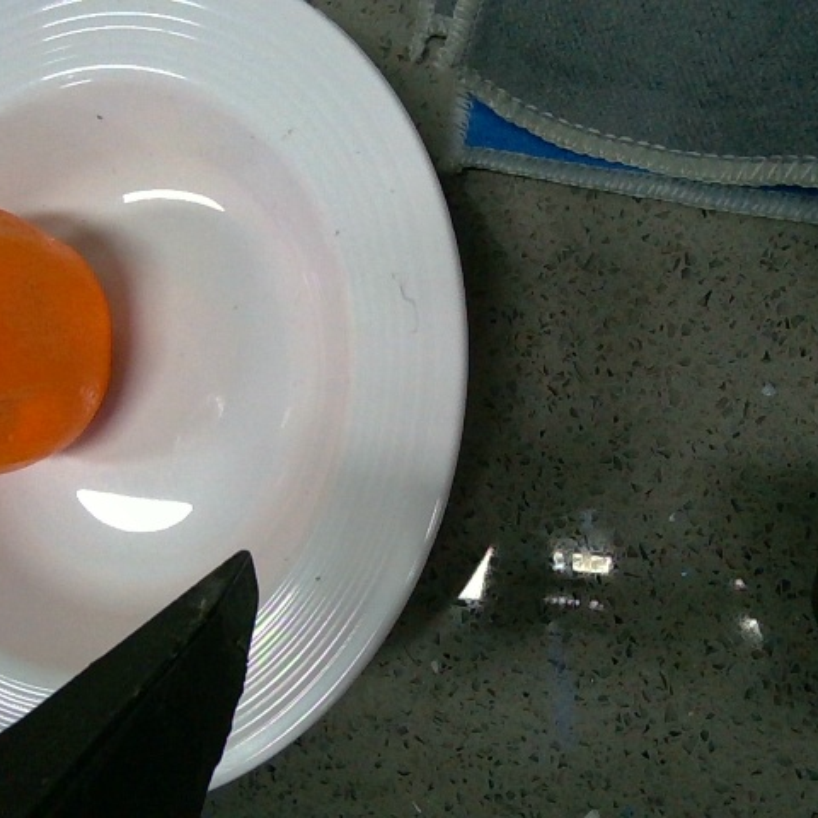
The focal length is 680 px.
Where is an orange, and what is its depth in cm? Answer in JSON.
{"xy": [4, 339], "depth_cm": 16.0}
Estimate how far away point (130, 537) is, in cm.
19.5
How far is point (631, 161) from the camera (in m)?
0.162
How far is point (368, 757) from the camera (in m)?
0.184
